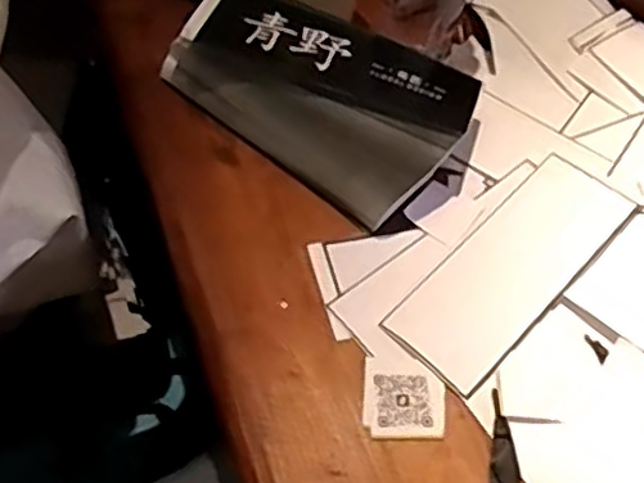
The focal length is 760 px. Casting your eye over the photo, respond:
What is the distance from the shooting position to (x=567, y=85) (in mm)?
633

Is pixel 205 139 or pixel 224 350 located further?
pixel 205 139

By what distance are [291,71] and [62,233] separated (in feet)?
0.66

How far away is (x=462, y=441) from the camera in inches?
18.43

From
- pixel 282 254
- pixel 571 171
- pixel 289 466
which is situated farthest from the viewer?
pixel 571 171

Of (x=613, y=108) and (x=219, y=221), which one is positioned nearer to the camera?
(x=219, y=221)

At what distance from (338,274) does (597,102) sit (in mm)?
269

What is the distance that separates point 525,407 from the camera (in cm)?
48.0

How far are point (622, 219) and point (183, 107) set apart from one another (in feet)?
1.09

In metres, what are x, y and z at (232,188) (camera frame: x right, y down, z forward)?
(-0.065, -0.038, 0.544)

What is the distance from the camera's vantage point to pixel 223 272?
50.8 centimetres

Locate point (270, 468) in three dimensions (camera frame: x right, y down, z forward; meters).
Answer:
(-0.031, 0.134, 0.450)

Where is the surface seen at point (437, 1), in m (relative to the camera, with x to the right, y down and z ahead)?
(0.086, -0.180, 0.580)

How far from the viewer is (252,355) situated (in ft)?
1.59

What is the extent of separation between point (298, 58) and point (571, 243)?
23.0 cm

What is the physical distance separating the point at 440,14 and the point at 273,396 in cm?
31.8

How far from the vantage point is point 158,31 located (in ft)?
2.06

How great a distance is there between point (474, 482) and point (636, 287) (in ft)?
0.59

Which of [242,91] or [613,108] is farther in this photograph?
[613,108]

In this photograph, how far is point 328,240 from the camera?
537 millimetres

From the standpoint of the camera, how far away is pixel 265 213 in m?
0.54

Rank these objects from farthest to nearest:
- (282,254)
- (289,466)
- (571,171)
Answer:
(571,171) > (282,254) > (289,466)

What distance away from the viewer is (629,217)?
558 mm
